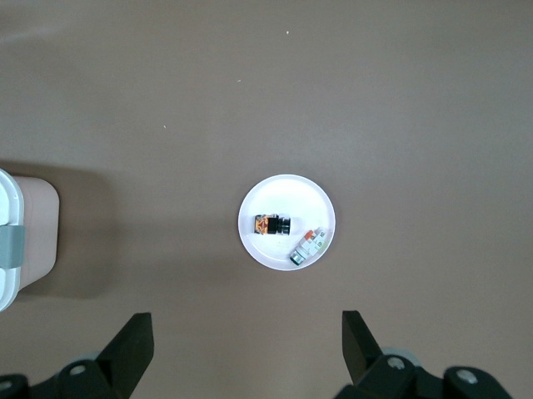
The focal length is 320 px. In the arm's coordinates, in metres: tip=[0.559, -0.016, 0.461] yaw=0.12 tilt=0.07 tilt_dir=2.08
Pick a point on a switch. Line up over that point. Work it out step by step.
Switch: pixel (272, 225)
Where the gripper would land: (266, 219)
Gap right in the image ~ 0.012 m
Gap up in the image ~ -0.011 m
Image right, in the arm's axes = (cos(yaw), sin(yaw)) = (cos(0.12), sin(0.12)) = (0.993, 0.120)
Image up, in the arm's axes = (-sin(yaw), cos(yaw)) = (-0.120, 0.993)
Move = gap right * image right + gap up * image up = 0.012 * (0.993, 0.120) + (-0.011) * (-0.120, 0.993) = (0.013, -0.009) m
New position = tip + move = (0.559, -0.016) + (0.013, -0.009) = (0.572, -0.025) m
Distance to move = sqrt(0.013**2 + (-0.009)**2) = 0.016 m
Lined up before the move (within 0.02 m)? 0.016 < 0.02, so yes
